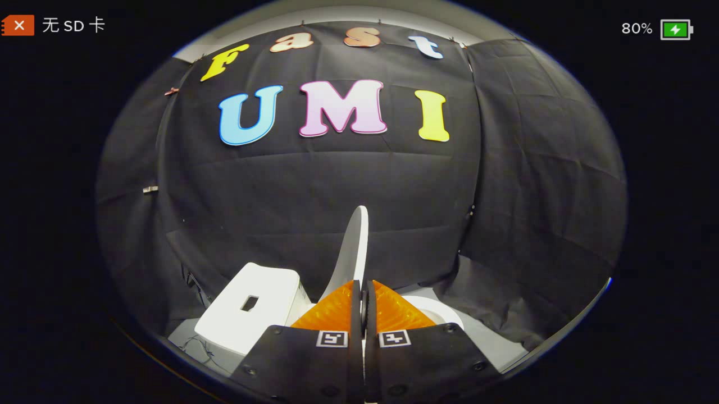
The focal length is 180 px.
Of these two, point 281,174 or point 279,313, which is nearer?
point 279,313

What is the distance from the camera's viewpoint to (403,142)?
0.752 metres

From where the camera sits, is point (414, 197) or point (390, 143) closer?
point (390, 143)

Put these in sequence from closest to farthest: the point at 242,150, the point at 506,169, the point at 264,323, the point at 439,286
the point at 264,323, the point at 242,150, the point at 506,169, the point at 439,286

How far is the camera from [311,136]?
2.243 ft

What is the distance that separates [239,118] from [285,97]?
24.1 centimetres

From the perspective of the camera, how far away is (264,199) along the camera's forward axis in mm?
717

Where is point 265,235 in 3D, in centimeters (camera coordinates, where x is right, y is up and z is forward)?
(-45.9, -13.8, 76.0)

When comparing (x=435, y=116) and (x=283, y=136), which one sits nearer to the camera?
(x=283, y=136)

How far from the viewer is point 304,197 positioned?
29.38 inches

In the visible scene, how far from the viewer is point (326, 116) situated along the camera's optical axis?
26.48 inches

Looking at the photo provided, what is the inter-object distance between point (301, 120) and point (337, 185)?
0.359 metres

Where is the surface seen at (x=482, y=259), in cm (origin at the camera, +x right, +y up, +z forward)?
(71.9, -35.1, 92.3)

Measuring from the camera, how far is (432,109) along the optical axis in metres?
0.729

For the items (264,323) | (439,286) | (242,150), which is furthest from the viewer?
(439,286)

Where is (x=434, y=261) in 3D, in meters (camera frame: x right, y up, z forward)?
(0.418, -0.359, 1.006)

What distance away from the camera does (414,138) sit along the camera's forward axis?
0.755 meters

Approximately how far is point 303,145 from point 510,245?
116.9 centimetres

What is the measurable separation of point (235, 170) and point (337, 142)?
0.482 m

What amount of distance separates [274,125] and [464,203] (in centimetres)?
104.9

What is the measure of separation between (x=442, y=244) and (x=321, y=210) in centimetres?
69.6

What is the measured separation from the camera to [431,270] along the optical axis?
1.033m

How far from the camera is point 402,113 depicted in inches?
28.18
